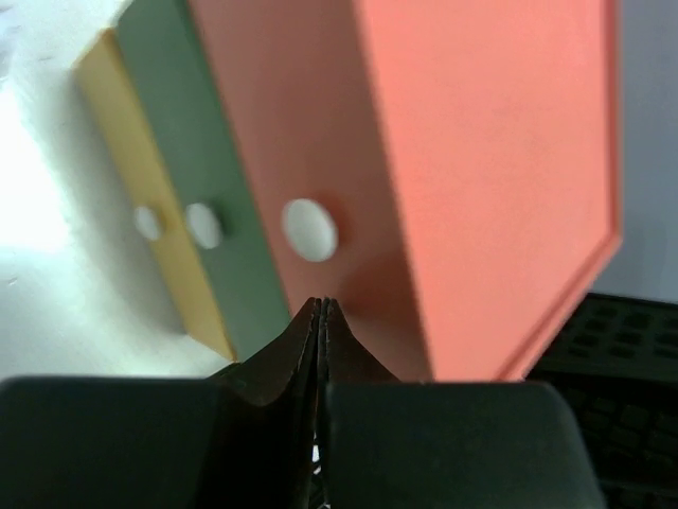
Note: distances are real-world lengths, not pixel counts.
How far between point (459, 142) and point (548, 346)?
19.5 cm

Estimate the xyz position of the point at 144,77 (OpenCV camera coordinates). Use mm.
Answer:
(-84, -78, 177)

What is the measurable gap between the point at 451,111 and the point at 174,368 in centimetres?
26.2

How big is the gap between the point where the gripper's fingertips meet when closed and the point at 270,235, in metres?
0.034

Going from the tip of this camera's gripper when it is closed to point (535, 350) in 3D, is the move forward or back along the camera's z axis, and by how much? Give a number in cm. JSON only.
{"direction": "forward", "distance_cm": 3.4}

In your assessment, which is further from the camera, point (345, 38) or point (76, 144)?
point (76, 144)

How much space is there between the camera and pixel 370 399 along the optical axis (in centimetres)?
3.3

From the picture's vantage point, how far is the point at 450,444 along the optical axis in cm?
3.1

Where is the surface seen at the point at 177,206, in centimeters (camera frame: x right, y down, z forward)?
(-8.2, -2.8, 20.9)

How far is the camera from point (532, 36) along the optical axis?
0.520 ft

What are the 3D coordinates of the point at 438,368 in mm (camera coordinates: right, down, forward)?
(31, 34, 131)

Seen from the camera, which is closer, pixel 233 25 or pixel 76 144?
pixel 233 25

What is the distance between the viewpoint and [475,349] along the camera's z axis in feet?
0.491

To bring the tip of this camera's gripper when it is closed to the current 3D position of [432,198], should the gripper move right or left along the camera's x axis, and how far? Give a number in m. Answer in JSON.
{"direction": "right", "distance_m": 0.034}

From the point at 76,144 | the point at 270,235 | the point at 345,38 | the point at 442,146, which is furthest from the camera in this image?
the point at 76,144

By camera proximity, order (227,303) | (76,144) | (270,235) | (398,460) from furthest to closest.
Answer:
(76,144)
(227,303)
(270,235)
(398,460)

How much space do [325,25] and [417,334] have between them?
8.8 cm

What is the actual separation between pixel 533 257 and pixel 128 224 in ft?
0.783

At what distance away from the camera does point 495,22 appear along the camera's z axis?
0.452ft

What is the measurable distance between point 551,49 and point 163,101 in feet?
0.538

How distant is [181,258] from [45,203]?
0.278ft

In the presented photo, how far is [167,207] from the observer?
0.719 ft

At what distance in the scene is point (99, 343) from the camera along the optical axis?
26.2 cm

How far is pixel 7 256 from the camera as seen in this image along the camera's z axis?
0.743 feet

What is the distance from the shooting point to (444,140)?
12.3 centimetres

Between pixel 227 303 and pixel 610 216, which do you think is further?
pixel 610 216

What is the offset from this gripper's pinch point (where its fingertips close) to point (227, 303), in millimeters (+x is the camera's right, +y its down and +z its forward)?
(-53, 6, 69)
